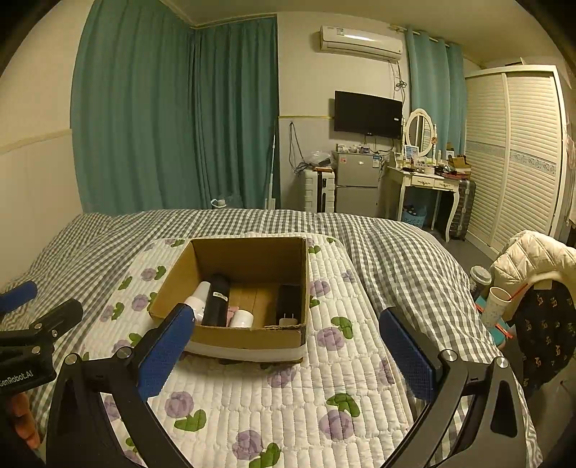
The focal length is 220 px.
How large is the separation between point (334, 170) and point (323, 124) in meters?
0.566

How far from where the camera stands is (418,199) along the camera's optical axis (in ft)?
6.952

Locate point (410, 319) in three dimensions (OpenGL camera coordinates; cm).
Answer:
(19.4, -12.3, -29.9)

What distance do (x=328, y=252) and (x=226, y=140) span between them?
2120mm

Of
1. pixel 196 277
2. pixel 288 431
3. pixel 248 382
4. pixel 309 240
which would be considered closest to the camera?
pixel 288 431

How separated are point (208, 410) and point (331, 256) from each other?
16.10 inches

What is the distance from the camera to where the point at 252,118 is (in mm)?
2080

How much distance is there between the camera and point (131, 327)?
12.45 inches

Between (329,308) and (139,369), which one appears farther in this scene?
(329,308)

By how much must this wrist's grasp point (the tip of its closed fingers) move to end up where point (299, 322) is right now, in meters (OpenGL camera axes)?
(0.017, -0.086, -0.193)

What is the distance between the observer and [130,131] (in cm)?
108.9

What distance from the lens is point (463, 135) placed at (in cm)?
181.3

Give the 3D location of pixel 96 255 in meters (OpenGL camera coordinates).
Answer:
(-0.507, -0.037, -0.426)

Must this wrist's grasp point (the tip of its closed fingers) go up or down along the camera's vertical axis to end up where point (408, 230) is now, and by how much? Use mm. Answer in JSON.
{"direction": "up", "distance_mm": 69}

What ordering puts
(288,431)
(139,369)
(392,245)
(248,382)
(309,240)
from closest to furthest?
(139,369) → (288,431) → (248,382) → (392,245) → (309,240)

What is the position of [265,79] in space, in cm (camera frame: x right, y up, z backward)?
(-23.1, 171.8, -187.7)

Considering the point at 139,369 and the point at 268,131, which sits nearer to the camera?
the point at 139,369

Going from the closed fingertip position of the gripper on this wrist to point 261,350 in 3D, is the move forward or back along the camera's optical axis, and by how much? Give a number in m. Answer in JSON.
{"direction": "forward", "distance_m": 0.139}

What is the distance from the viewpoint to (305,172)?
6.181 feet

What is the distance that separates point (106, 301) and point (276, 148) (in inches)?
84.26

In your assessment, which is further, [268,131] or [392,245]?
[268,131]

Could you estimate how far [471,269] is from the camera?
1.741ft

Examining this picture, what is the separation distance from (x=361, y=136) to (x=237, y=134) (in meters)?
1.311

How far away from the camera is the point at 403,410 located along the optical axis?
0.196m

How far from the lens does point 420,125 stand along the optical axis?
1.846 meters

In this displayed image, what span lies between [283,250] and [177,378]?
0.949ft

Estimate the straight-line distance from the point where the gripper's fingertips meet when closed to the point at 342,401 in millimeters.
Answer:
215
